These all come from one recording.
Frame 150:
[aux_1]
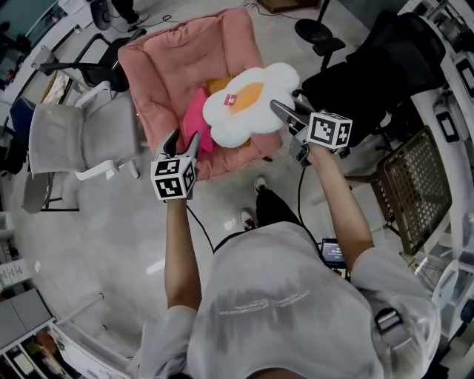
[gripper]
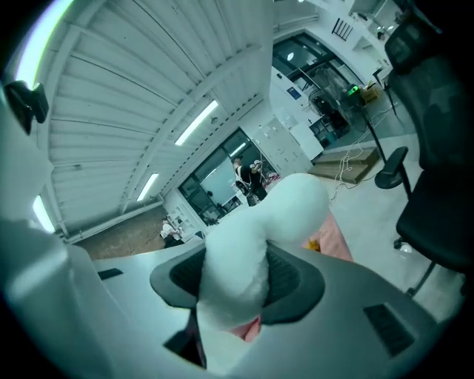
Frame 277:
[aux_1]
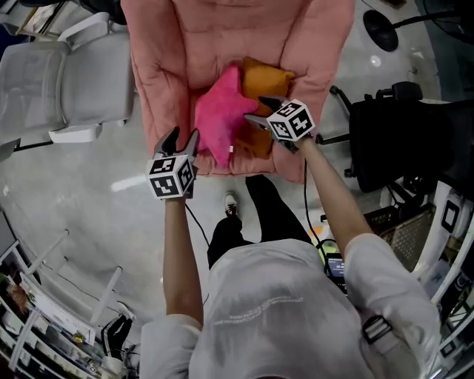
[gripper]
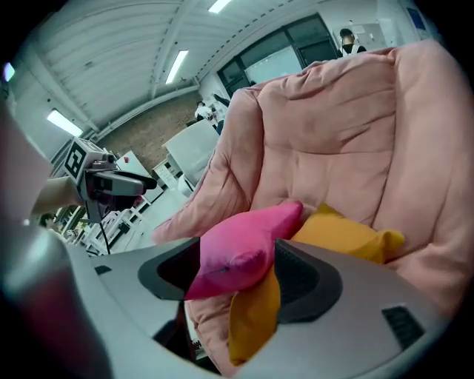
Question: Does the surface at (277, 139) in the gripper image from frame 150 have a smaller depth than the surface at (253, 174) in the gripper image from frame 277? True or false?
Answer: False

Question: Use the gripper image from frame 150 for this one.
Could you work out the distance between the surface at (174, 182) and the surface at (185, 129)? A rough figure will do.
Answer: 2.8 metres

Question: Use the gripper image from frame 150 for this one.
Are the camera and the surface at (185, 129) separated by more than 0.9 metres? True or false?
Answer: True

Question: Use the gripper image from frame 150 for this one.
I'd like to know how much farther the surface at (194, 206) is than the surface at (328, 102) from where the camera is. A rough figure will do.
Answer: 2.1 metres

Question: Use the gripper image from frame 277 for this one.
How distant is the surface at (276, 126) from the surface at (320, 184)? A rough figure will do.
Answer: 0.2 metres

